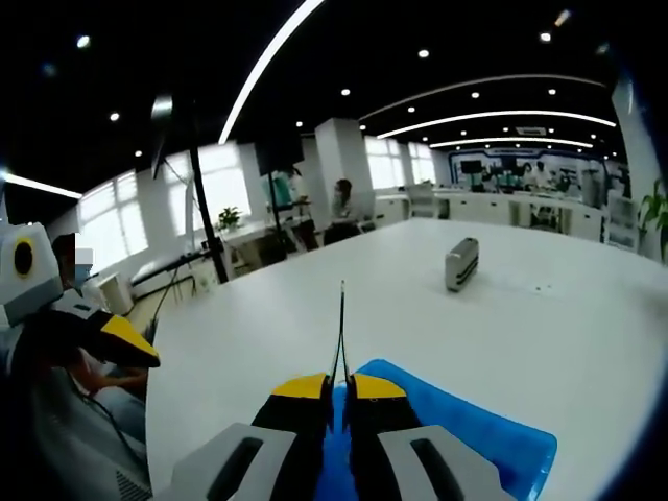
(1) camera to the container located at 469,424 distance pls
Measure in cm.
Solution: roughly 10.1 cm
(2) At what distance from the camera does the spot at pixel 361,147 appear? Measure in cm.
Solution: roughly 395.4 cm
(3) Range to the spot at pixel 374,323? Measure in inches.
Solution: roughly 12.3 in
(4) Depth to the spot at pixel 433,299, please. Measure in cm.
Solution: roughly 33.9 cm
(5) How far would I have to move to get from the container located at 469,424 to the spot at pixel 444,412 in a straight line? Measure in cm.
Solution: roughly 2.2 cm
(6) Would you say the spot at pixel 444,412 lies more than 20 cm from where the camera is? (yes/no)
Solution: no
